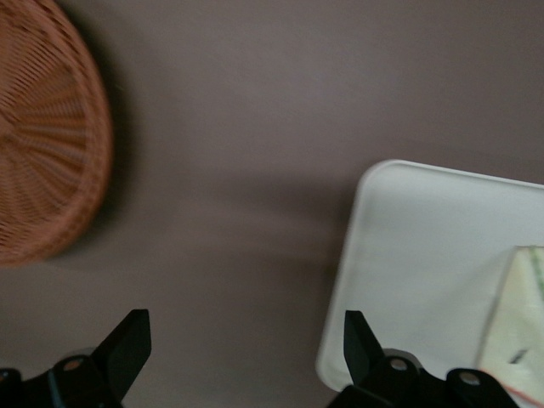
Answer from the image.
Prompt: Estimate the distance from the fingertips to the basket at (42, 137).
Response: 32.0 centimetres.

